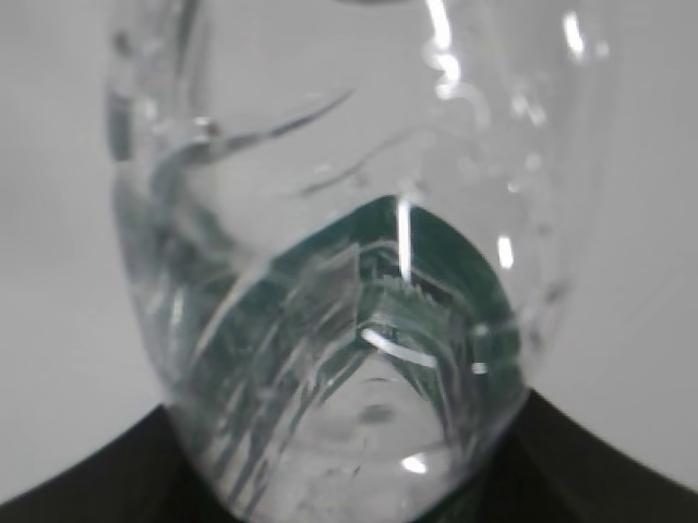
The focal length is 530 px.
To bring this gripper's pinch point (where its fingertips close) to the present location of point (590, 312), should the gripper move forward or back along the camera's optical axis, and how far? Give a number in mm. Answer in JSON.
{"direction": "forward", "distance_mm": 233}

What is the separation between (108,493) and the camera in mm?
63

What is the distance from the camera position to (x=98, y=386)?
15.42 inches

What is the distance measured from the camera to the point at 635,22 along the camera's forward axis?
32.1cm

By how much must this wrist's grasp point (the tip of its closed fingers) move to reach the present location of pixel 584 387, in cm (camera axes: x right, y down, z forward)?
(15.9, 7.3, 24.5)

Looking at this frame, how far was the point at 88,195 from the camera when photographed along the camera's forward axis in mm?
348

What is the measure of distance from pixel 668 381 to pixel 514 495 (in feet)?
1.106

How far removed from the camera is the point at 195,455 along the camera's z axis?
0.250ft

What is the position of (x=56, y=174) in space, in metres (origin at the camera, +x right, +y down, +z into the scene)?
(-0.179, -0.041, 0.328)

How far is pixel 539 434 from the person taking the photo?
0.080m

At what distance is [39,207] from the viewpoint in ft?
1.071

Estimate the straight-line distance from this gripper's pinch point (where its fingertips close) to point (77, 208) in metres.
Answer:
0.288

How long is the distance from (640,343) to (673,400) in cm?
4.5

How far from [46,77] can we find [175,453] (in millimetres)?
300

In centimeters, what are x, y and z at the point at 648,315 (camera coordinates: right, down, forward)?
(19.4, 4.8, 35.2)

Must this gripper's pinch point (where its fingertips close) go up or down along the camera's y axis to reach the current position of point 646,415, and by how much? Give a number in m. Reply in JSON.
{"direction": "down", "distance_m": 0.092}

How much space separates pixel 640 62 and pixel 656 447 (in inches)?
9.95

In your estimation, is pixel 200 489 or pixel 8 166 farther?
pixel 8 166

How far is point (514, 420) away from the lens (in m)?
0.085

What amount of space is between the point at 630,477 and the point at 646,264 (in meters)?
0.319

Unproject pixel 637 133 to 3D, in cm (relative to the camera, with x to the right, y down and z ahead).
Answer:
(17.7, -6.7, 33.4)

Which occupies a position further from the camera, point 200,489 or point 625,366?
point 625,366

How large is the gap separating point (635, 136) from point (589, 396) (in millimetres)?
174

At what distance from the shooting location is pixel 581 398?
1.206 feet
